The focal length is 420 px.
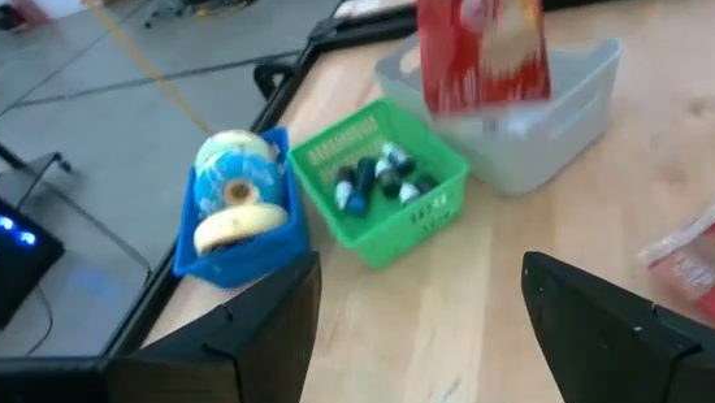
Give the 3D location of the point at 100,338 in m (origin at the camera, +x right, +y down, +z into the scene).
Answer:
(-0.957, 0.512, 1.629)

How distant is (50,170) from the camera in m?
2.853

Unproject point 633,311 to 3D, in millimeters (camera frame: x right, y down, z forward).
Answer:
(47, 19, 69)

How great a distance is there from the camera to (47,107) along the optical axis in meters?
3.805

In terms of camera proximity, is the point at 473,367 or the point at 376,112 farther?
the point at 376,112

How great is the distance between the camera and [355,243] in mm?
307

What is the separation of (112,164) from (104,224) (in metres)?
0.584

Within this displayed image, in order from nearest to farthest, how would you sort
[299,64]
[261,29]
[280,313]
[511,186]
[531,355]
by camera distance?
[280,313] → [531,355] → [511,186] → [299,64] → [261,29]

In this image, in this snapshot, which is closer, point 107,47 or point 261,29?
point 261,29

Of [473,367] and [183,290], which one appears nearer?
[473,367]

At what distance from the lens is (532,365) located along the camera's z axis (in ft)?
0.851

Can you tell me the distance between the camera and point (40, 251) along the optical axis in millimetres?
2073

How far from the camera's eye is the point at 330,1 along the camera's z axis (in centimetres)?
331.6

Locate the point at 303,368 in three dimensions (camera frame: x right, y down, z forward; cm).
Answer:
(-1.1, 3.6, 9.2)

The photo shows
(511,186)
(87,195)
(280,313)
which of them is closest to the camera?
(280,313)

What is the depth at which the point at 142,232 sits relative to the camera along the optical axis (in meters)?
2.022

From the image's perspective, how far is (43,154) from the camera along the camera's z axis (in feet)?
10.129

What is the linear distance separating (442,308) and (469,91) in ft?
0.512

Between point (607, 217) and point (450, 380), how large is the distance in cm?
16.8

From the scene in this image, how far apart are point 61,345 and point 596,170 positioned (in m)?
1.987

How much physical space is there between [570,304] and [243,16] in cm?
422.7

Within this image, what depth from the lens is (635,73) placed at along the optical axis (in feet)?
1.295

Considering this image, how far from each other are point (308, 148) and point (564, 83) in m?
0.248
